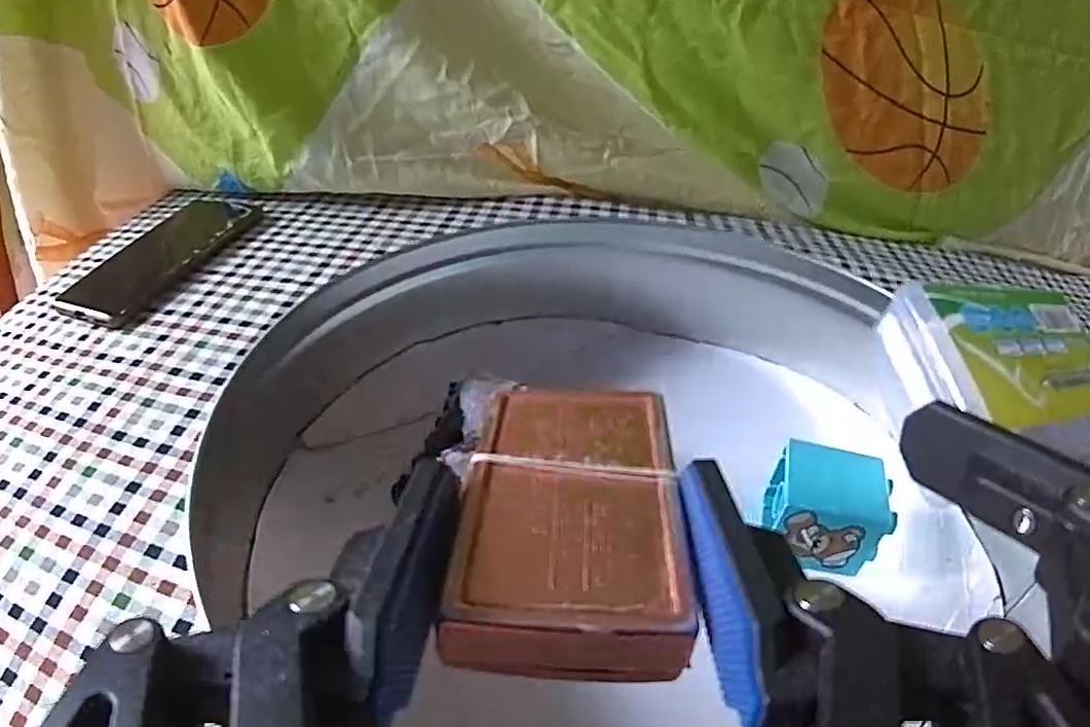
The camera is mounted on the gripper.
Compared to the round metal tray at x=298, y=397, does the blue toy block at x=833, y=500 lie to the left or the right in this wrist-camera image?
Right
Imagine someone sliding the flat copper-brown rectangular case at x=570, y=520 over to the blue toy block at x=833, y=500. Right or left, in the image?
Right
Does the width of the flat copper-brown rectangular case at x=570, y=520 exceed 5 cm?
Nope
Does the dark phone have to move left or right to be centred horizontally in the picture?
Right
